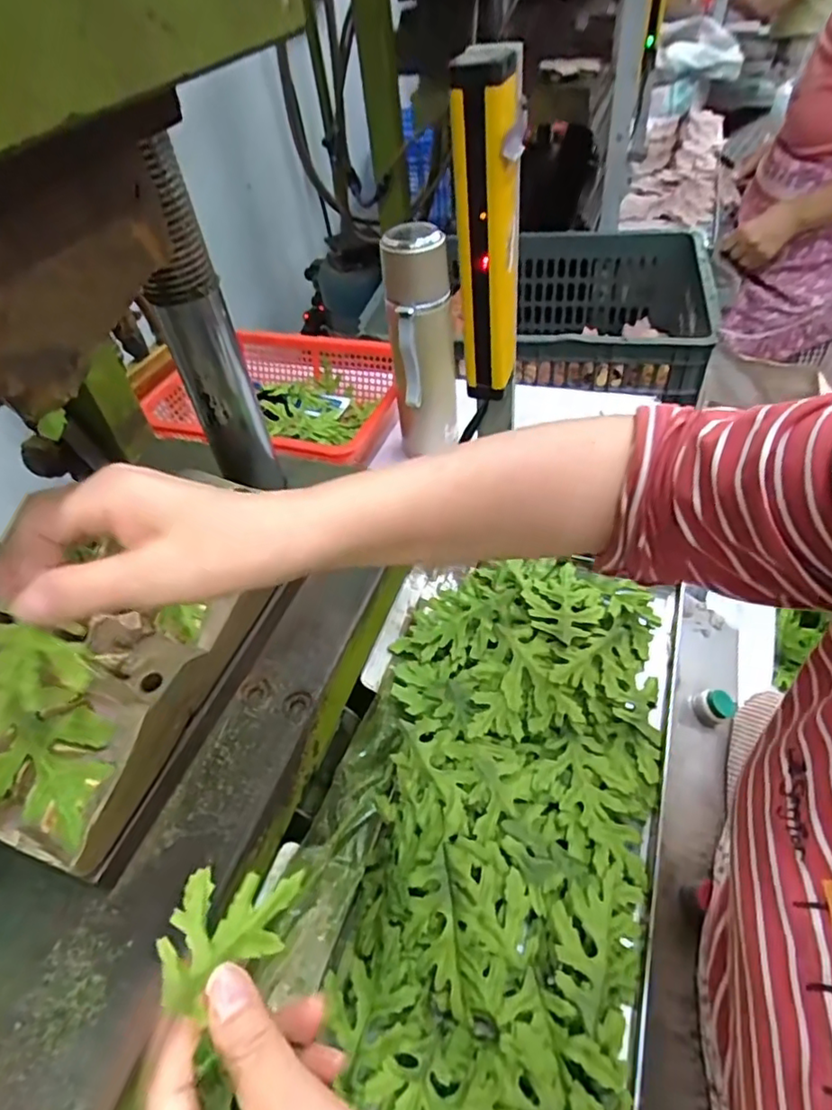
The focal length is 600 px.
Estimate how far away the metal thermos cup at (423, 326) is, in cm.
62.1
